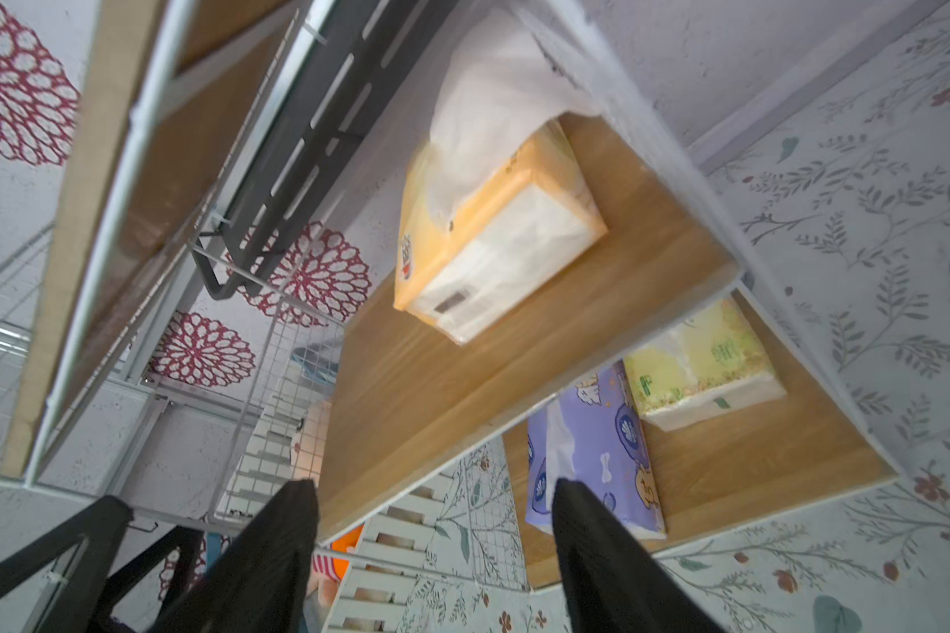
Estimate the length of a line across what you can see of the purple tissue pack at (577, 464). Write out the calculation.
Physical span ≈ 10.7 cm
Opposite edges: (529, 476), (646, 448)
Span in pixels = √((646 - 529)² + (476 - 448)²) = 120 px
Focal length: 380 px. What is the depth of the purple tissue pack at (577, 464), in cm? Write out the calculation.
Distance = focal length × physical span / span in pixels = 380 × 10.7 / 120 = 33.9 cm
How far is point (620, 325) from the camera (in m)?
0.144
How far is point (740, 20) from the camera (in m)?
0.373
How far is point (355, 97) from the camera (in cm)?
32.4
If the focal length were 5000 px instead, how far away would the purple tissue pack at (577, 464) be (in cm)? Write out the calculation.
Distance = focal length × physical span / span in pixels = 5000 × 10.7 / 120 = 445.8 cm
